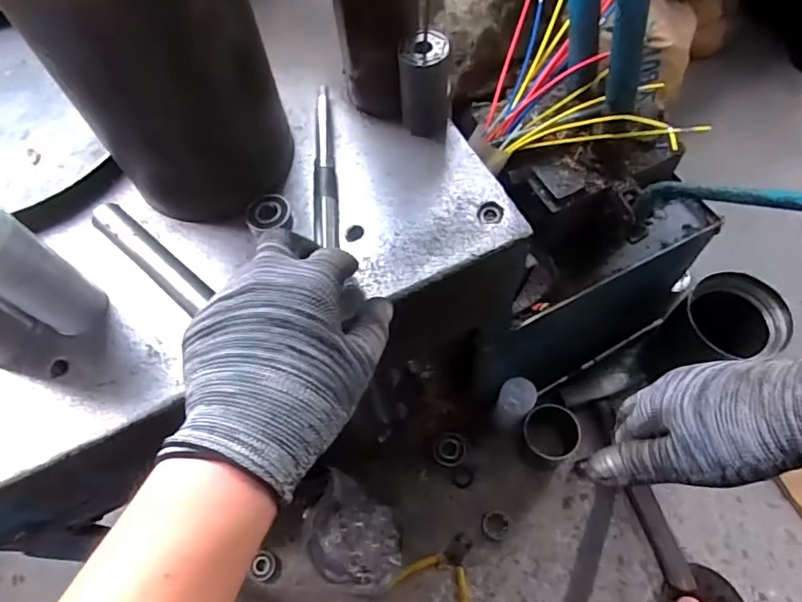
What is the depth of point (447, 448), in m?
0.752
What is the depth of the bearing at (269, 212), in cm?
42.0
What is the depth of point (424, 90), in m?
0.412
